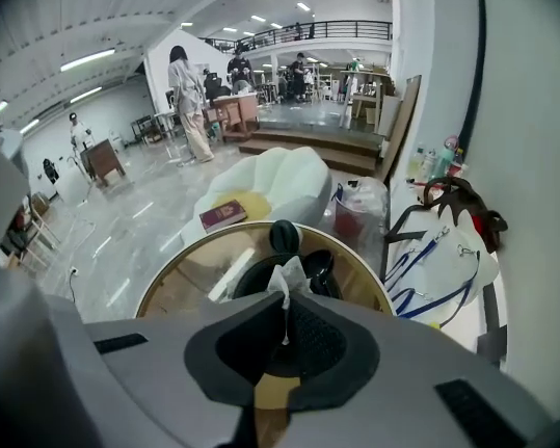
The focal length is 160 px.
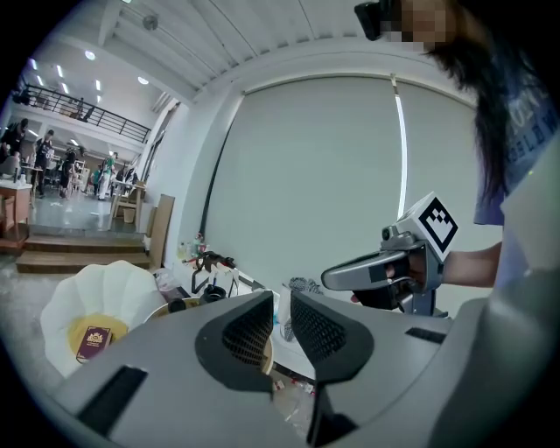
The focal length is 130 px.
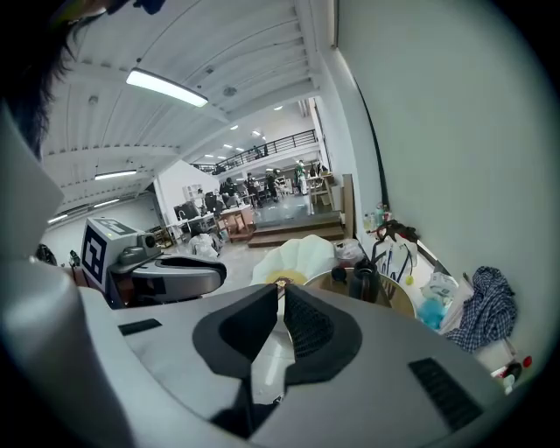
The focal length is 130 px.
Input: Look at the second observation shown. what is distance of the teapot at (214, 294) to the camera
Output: 20.1 inches
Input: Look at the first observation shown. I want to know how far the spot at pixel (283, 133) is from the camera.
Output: 78.3 inches
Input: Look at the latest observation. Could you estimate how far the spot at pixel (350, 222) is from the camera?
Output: 73.6 inches
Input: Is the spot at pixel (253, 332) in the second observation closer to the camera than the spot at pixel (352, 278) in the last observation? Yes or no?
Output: yes
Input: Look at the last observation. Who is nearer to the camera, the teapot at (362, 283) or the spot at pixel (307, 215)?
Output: the teapot at (362, 283)
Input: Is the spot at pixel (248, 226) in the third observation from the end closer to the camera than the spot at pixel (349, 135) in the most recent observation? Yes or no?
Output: yes
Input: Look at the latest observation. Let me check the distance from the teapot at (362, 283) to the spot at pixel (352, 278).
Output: 3.2 inches
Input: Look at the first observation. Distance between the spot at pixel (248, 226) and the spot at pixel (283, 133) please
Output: 77.4 inches
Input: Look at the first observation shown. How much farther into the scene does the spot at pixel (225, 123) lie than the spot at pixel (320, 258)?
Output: 88.4 inches
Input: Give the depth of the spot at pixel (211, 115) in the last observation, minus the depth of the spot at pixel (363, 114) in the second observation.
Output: 49.2 inches
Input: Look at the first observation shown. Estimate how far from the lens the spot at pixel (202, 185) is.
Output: 61.9 inches
